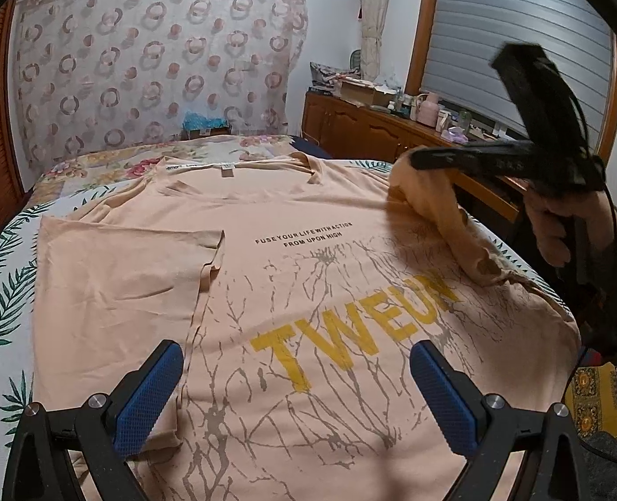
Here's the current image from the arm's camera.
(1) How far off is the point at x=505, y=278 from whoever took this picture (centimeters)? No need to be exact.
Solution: 27 centimeters
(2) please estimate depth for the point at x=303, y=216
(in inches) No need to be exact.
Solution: 11 inches
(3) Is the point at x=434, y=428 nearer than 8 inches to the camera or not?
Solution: Yep
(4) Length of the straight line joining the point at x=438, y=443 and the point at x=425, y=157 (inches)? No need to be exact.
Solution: 8 inches
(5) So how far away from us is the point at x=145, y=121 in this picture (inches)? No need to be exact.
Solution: 62 inches
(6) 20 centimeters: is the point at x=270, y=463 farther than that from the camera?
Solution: Nope
